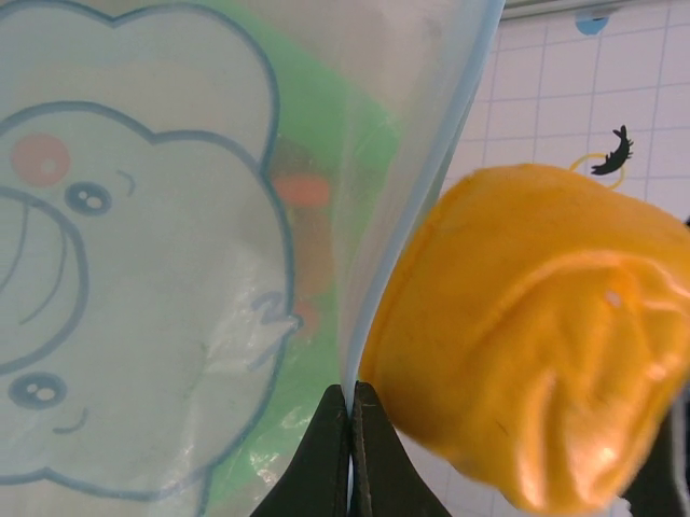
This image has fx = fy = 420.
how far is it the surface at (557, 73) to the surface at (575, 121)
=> about 9.0 cm
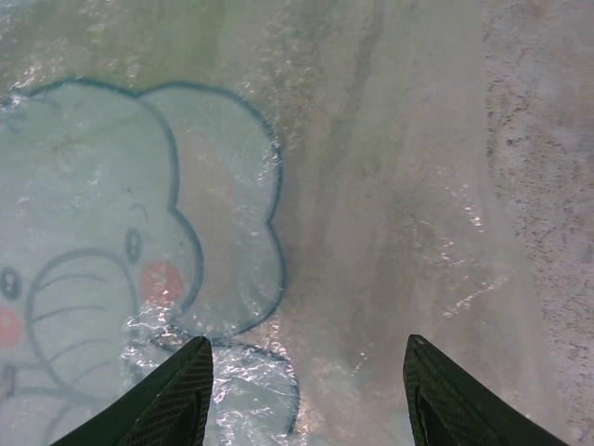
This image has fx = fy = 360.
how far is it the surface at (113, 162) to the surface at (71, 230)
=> about 3.1 cm
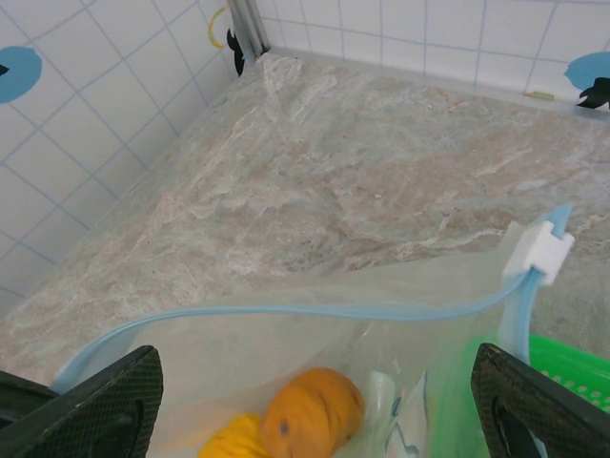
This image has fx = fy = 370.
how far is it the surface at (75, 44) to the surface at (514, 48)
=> about 57.9 cm
